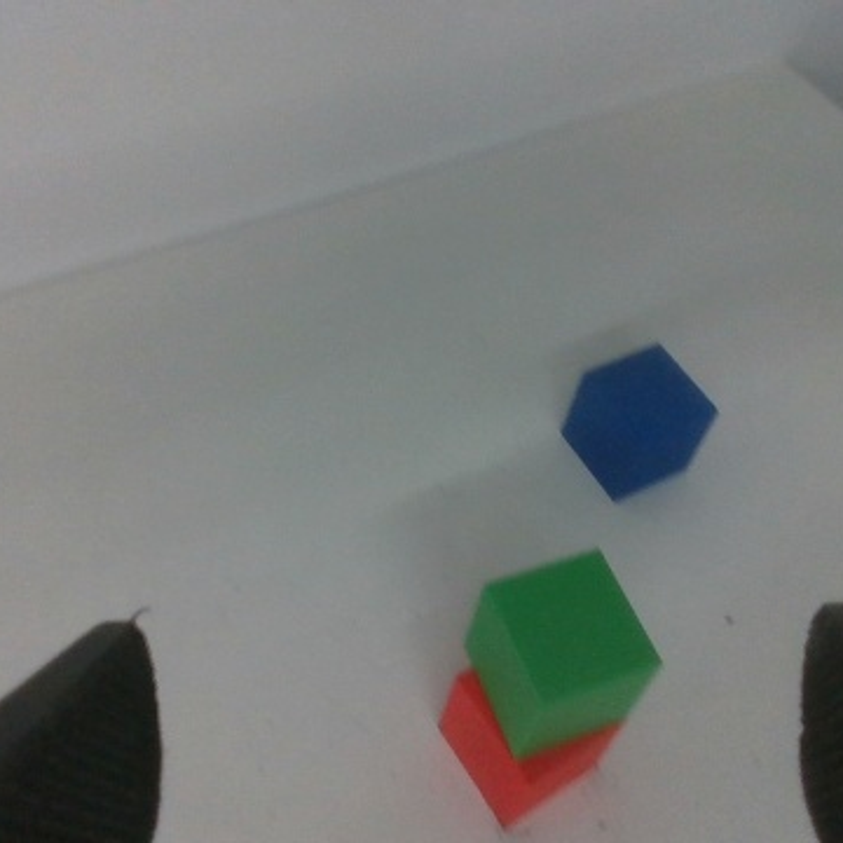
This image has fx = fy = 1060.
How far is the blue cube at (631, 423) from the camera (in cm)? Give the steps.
Physical size ≈ 7.1 cm
Edges: (584, 459), (689, 380)
Apparent size = √((689 - 584)² + (459 - 380)²) = 131 px
Depth = focal length · physical size / apparent size = 1060 · 7.1 / 131 = 57.5 cm
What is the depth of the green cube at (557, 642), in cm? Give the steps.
Physical size ≈ 6.8 cm
Edges: (526, 572), (596, 730)
Apparent size = √((596 - 526)² + (730 - 572)²) = 173 px
Depth = focal length · physical size / apparent size = 1060 · 6.8 / 173 = 41.7 cm
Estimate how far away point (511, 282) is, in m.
0.674
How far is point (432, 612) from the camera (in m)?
0.518
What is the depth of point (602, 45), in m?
0.740
